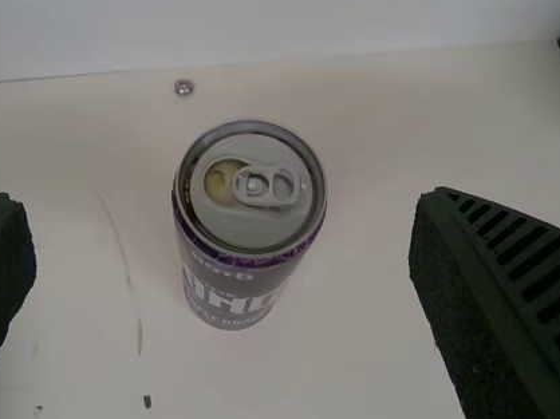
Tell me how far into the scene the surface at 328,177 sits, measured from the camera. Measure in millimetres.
It's roughly 357 mm from the lens.
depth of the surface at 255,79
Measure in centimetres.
Around 37.6 cm.
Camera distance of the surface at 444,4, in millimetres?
361 mm, roughly.
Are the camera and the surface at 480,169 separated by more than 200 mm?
yes
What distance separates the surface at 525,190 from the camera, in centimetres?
Approximately 37.4 cm.
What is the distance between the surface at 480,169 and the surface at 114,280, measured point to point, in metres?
Looks like 0.259 m.
